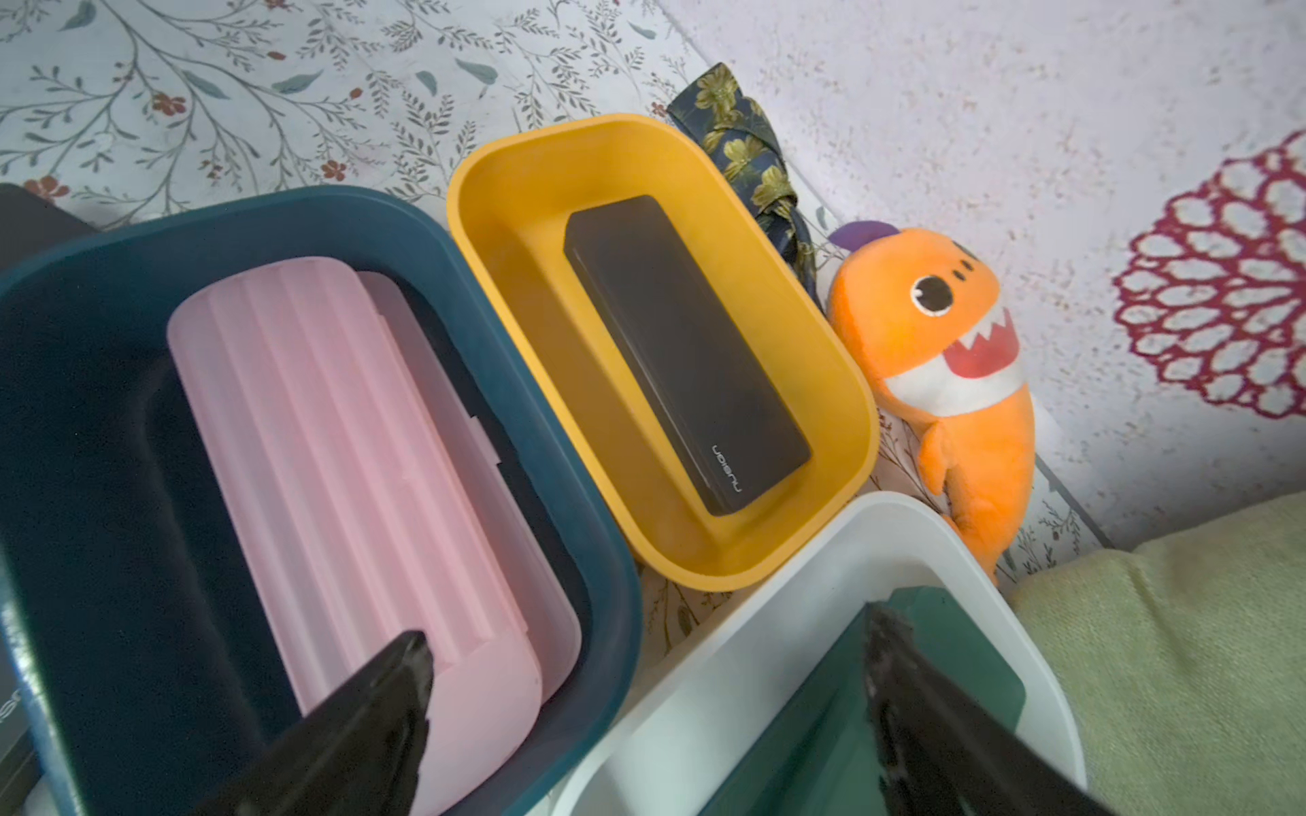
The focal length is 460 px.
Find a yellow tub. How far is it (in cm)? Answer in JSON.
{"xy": [509, 317], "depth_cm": 20.8}
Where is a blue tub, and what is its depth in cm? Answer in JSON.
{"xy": [453, 296], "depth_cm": 22.4}
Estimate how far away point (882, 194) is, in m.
0.419
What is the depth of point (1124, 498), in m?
0.388
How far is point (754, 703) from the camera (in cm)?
24.3
